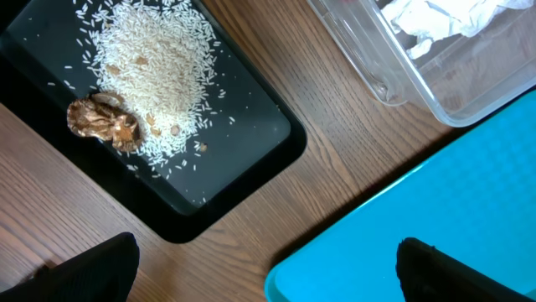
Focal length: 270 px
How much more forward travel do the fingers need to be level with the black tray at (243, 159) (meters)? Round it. 0.19
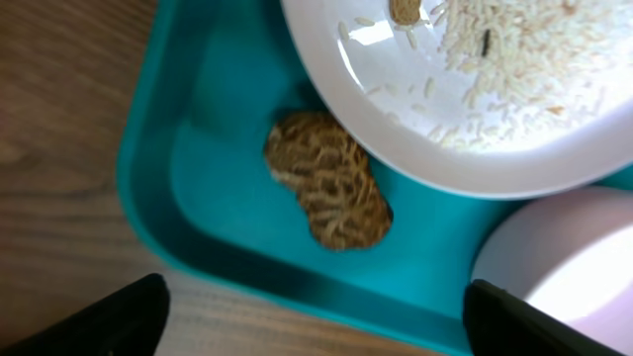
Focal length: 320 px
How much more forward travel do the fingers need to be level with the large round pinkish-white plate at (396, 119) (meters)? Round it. 0.06
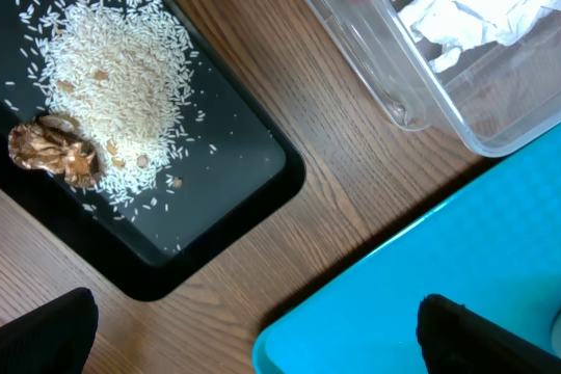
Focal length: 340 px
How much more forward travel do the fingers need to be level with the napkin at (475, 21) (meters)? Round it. 0.19
